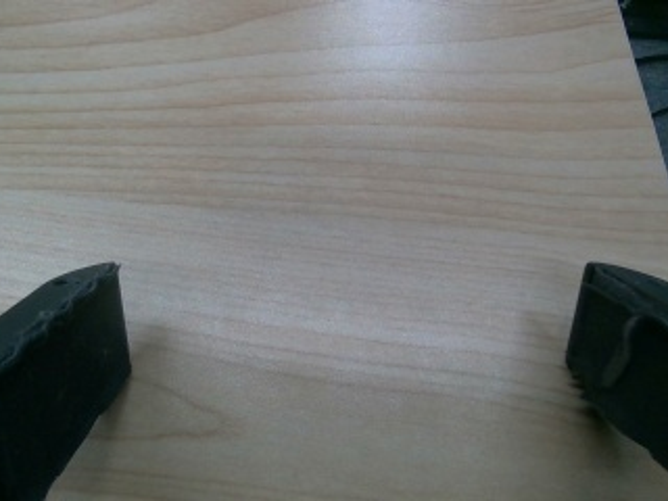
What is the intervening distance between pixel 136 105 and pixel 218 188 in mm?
38

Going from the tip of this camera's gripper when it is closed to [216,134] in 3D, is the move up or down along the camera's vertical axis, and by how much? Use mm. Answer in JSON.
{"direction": "up", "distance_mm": 38}

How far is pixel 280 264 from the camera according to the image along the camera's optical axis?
106 mm

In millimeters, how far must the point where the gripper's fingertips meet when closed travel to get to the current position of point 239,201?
32

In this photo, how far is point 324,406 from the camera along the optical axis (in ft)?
0.306

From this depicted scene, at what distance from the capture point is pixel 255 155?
0.390ft

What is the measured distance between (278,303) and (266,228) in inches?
0.77

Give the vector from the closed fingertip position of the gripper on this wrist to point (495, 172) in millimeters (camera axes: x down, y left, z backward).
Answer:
(-26, -39, -5)

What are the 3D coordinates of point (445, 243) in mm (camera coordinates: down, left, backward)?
(-2, -26, -109)

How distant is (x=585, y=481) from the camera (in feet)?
0.291

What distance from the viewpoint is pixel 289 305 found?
102 millimetres

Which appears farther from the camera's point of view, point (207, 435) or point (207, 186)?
point (207, 186)

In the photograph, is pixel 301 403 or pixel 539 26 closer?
pixel 301 403

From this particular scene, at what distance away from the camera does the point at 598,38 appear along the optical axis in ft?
0.453

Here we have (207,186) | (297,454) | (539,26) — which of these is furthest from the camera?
(539,26)

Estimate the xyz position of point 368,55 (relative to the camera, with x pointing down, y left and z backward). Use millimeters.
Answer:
(-57, -10, -134)

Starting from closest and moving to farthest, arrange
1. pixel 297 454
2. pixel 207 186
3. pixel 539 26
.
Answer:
1. pixel 297 454
2. pixel 207 186
3. pixel 539 26

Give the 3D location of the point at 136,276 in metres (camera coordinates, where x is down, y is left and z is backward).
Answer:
(0.006, 0.047, -0.104)

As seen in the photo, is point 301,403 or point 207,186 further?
point 207,186

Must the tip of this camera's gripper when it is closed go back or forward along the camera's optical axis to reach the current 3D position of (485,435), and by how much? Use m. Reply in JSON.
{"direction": "back", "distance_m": 0.021}

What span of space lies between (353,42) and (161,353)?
0.338 feet

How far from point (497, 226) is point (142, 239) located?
86mm

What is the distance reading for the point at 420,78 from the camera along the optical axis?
13.0 centimetres

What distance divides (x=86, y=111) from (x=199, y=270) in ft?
0.202

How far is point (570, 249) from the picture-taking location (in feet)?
0.358

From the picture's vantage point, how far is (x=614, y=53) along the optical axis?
13.6 centimetres
